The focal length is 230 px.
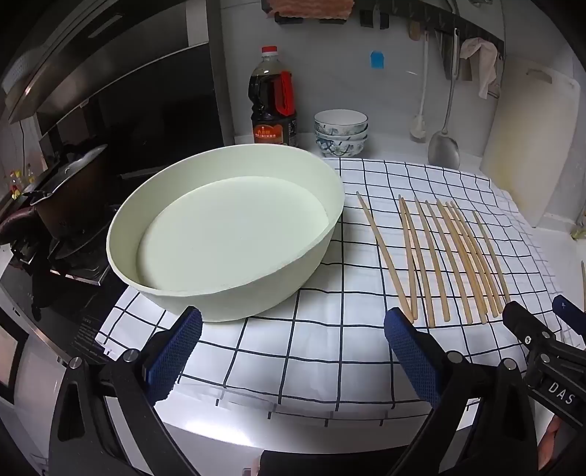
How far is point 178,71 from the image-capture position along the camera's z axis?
13.69 inches

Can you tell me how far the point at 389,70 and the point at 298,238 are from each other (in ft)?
1.531

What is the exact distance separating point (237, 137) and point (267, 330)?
19.77 inches

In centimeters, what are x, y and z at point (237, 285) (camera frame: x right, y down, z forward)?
(-3.8, 3.3, 14.9)

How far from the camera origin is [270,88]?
14.72 inches

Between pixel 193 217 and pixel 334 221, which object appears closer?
pixel 334 221

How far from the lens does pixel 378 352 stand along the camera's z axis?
0.175m

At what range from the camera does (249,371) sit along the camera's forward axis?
0.550ft

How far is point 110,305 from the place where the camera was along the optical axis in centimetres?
21.2

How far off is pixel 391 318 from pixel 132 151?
0.691m

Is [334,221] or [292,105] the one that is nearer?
[334,221]

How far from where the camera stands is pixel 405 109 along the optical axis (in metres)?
0.447

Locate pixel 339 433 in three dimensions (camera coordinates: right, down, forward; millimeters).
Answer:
(37, 155, 127)

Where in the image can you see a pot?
(54,205)

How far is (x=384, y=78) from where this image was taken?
40.4cm

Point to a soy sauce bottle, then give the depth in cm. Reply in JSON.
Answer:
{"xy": [272, 98], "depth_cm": 38.9}

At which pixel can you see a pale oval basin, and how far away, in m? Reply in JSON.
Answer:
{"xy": [227, 227], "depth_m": 0.281}

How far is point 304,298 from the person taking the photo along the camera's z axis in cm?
22.7

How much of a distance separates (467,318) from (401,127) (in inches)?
18.96

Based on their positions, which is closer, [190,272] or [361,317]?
[361,317]
